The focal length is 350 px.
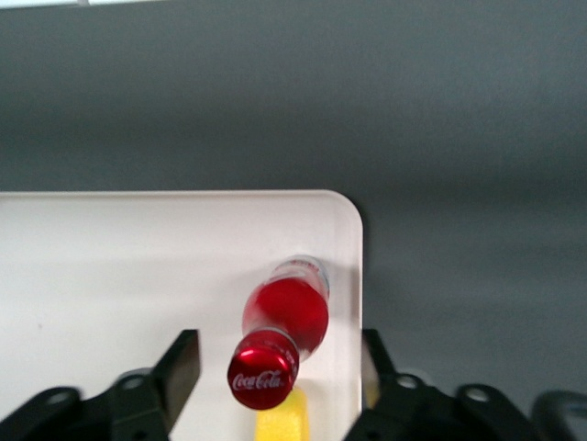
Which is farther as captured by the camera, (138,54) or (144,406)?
(138,54)

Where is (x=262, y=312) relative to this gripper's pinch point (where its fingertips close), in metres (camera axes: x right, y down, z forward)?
(-0.009, -0.005, 0.032)

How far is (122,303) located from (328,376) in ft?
0.65

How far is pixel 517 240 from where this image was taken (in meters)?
0.30

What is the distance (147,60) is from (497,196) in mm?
330

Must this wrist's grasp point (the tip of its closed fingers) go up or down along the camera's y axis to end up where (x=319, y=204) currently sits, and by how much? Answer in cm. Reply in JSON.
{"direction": "up", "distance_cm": 6.8}

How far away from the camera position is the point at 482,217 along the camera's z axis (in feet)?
0.99

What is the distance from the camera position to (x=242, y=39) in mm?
308

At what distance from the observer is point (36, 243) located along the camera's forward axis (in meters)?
0.33

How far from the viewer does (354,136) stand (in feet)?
1.01

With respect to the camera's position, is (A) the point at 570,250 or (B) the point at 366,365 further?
(A) the point at 570,250

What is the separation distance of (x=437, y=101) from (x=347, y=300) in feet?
0.62

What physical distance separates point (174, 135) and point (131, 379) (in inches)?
9.77

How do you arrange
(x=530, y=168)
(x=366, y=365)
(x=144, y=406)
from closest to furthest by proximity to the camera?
1. (x=144, y=406)
2. (x=366, y=365)
3. (x=530, y=168)

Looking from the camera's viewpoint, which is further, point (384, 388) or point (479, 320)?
point (479, 320)

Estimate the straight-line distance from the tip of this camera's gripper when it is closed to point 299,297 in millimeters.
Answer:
46

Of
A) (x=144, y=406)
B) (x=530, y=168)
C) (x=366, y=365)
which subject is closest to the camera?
(x=144, y=406)

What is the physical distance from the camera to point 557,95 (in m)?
0.30

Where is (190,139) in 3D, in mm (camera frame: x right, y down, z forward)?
(-95, -73, 314)

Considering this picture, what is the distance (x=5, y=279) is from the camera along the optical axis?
0.33 m

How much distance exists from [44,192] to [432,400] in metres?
0.36

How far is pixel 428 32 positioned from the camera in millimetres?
301

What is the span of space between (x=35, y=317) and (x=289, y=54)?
33.6 centimetres

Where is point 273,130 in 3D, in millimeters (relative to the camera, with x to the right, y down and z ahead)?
(-21, -80, 310)

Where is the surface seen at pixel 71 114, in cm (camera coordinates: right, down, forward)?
(-20.6, -9.7, 31.9)

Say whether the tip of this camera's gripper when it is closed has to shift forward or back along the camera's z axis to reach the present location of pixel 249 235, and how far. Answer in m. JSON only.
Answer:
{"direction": "forward", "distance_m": 0.158}

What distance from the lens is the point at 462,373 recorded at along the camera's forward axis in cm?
30.9
